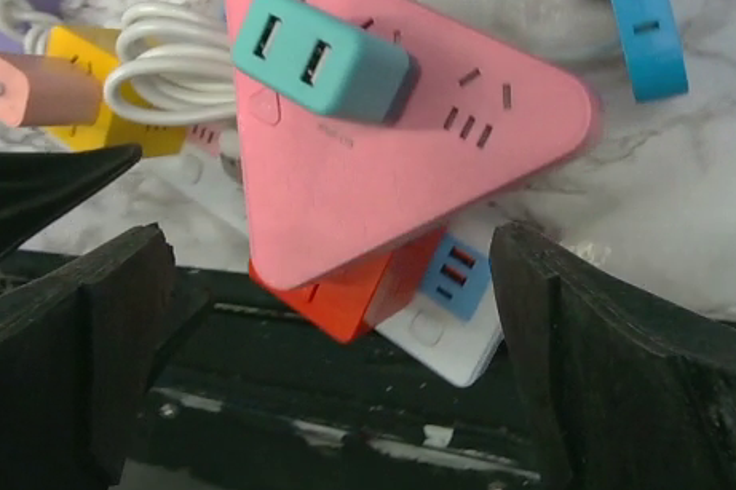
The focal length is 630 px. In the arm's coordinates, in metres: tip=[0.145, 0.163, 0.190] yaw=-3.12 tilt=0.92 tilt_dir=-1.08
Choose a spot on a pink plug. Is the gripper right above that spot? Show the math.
Pink plug: pixel (48, 93)
Going straight down, the gripper lands at: (438, 205)
Error right in the picture ≈ -0.196 m
Error up in the picture ≈ 0.041 m
Picture right, in the arm's axes = (cos(yaw), sin(yaw)) = (cos(-3.12), sin(-3.12)) = (-1.000, -0.022)
Picture up, in the arm's axes = (-sin(yaw), cos(yaw)) = (0.022, -1.000)
Move = error right × picture right + error up × picture up = -0.196 × (-1.000, -0.022) + 0.041 × (0.022, -1.000) = (0.197, -0.037) m
New position = tip + move = (0.145, 0.163) + (0.197, -0.037) = (0.342, 0.126) m
Length of the move = √(0.197² + (-0.037)²) = 0.200 m
Lined up (within 0.02 m)? 0.200 ≥ 0.02, so no
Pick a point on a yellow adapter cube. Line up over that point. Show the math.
Yellow adapter cube: pixel (87, 45)
Going straight down, the gripper lands at: (438, 205)
Error right in the picture ≈ -0.205 m
Error up in the picture ≈ 0.066 m
Picture right, in the arm's axes = (cos(yaw), sin(yaw)) = (cos(-3.12), sin(-3.12)) = (-1.000, -0.022)
Picture up, in the arm's axes = (-sin(yaw), cos(yaw)) = (0.022, -1.000)
Move = error right × picture right + error up × picture up = -0.205 × (-1.000, -0.022) + 0.066 × (0.022, -1.000) = (0.206, -0.061) m
New position = tip + move = (0.145, 0.163) + (0.206, -0.061) = (0.351, 0.102) m
Length of the move = √(0.206² + (-0.061)²) = 0.215 m
Lined up before moving (within 0.02 m)? 0.215 ≥ 0.02, so no
